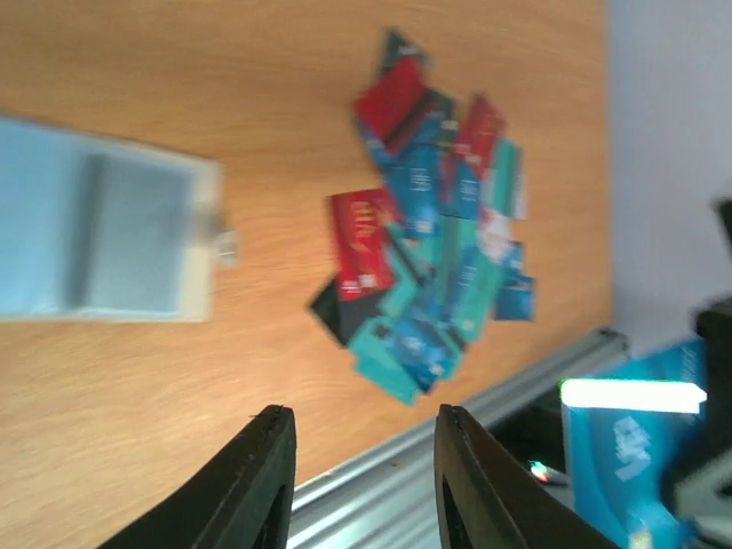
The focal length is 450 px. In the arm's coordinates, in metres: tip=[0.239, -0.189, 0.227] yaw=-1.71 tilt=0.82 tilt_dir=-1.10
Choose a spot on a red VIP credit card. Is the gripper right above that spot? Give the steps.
Red VIP credit card: at (357, 214)
Where the gripper would land: (124, 321)
Error right in the image ≈ 0.177 m
Error up in the image ≈ 0.076 m
Image right, in the arm's axes = (cos(yaw), sin(yaw)) = (cos(-1.71), sin(-1.71)) = (-0.139, -0.990)
Image up, in the arm's axes = (-sin(yaw), cos(yaw)) = (0.990, -0.139)
Move = error right × image right + error up × image up = 0.177 × (-0.139, -0.990) + 0.076 × (0.990, -0.139) = (0.051, -0.186) m
Target = tip + move = (0.239, -0.189) + (0.051, -0.186) = (0.290, -0.375) m
Length of the move = √(0.051² + (-0.186)²) = 0.193 m
Lined up (within 0.02 m)? 0.193 ≥ 0.02, so no
